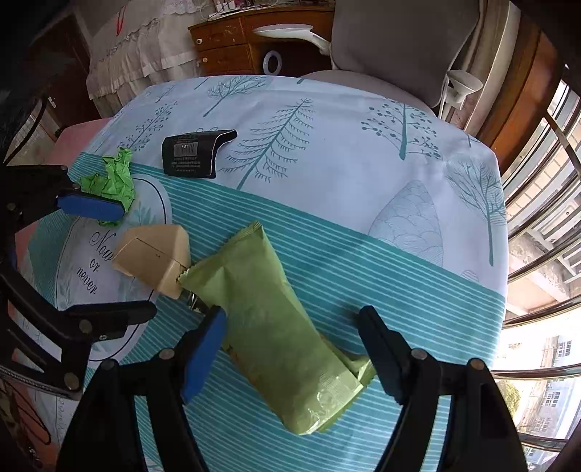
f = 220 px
distance the surface at (187, 169) to the surface at (266, 275) = 12.4 cm
nearer to lens (the surface at (315, 375) / the surface at (187, 169)) = The surface at (315, 375)
Euclidean distance the surface at (303, 192) to the surface at (315, 375) = 12.1 cm
